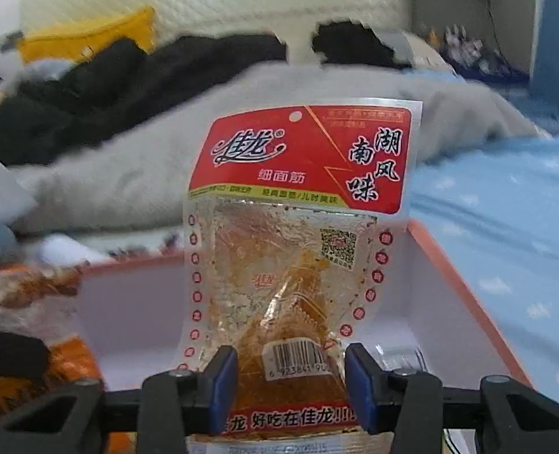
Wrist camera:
Pixel [494, 398] — depth? In cm, please. 7.5
Compared with pixel [104, 178], is pixel [539, 37] farther from the camera? Reply YES or NO. YES.
How far is pixel [163, 198] from me, looking through this camera? In cm, please. 59.1
